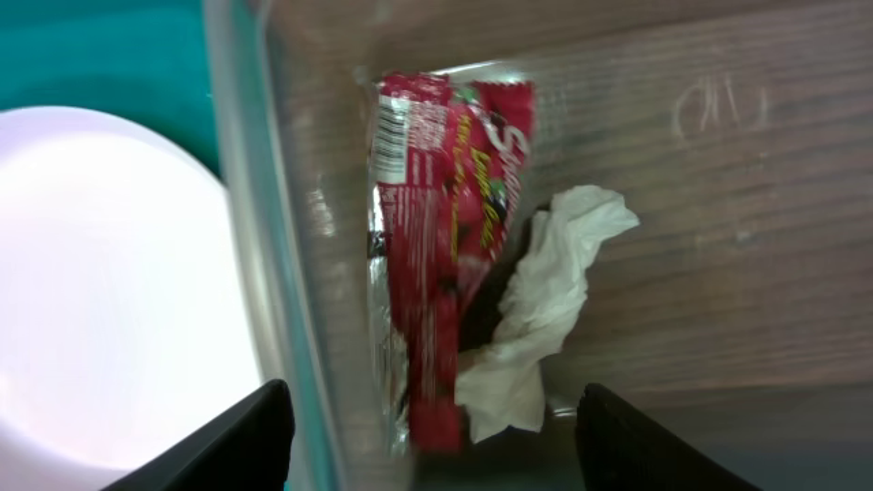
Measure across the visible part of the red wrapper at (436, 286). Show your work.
True size ≈ 13.6 cm
Edges: (420, 447), (457, 86)
Size in pixels = √((457 - 420)² + (447 - 86)²) = 363 px
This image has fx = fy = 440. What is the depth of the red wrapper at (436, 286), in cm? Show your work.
Distance = focal length × true size / size in pixels = 440 × 13.6 / 363 = 16.5 cm
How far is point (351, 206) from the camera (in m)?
0.20
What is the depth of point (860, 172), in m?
0.18
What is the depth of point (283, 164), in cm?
19.3
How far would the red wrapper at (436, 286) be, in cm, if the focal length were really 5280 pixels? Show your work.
Distance = focal length × true size / size in pixels = 5280 × 13.6 / 363 = 197.8 cm
